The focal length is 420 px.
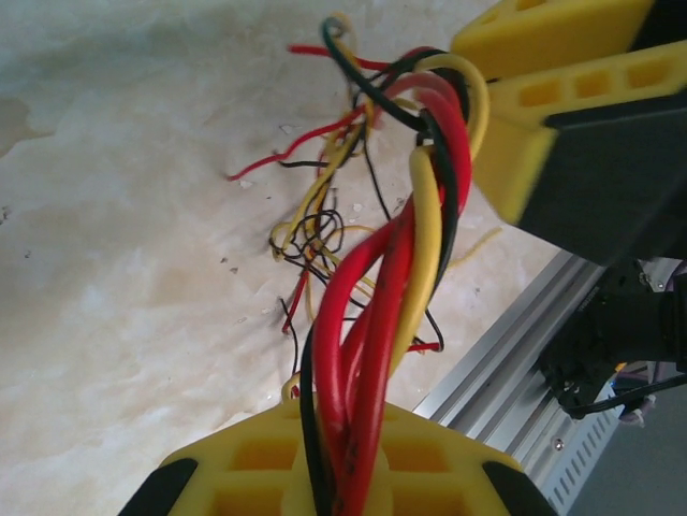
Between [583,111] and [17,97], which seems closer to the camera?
[583,111]

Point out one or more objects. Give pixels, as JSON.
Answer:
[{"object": "cables", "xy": [375, 280]}]

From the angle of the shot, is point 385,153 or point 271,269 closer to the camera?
point 271,269

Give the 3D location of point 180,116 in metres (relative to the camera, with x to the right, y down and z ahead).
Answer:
(-0.094, -0.087, 0.254)

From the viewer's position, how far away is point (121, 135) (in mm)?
237

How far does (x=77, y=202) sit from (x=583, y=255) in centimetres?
23.3

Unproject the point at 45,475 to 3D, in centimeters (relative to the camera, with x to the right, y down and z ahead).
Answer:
(-13.8, 10.1, 19.8)

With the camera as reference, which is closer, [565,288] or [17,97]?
[17,97]

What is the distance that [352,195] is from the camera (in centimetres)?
30.5

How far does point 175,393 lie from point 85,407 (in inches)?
1.69

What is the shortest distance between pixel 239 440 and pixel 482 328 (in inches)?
12.12

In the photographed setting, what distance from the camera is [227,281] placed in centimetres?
25.3

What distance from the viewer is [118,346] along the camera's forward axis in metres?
0.221

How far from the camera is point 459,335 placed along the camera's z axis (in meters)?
0.333

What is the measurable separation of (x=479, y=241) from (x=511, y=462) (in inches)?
12.33

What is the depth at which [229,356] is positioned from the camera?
0.247 metres

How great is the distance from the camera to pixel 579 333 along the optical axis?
39.0 cm

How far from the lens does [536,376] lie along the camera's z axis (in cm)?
36.9
